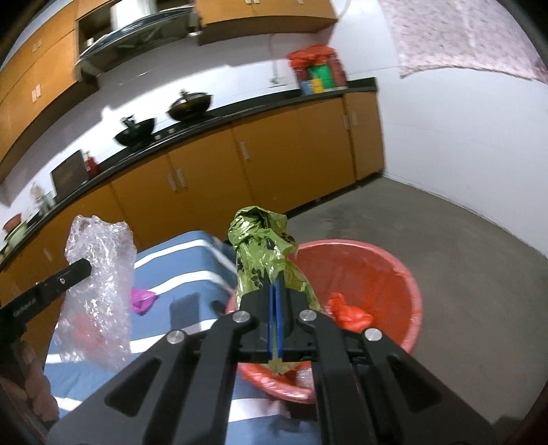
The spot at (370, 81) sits 48.7 in from the camera.
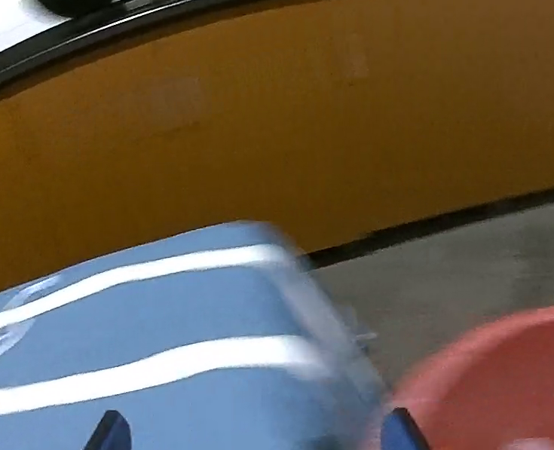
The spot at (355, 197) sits 46.5 in from the camera.
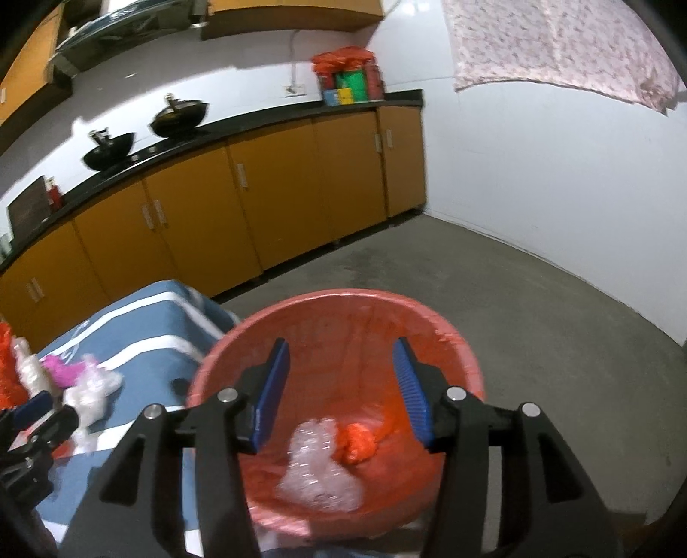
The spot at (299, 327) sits 13.4 in from the camera.
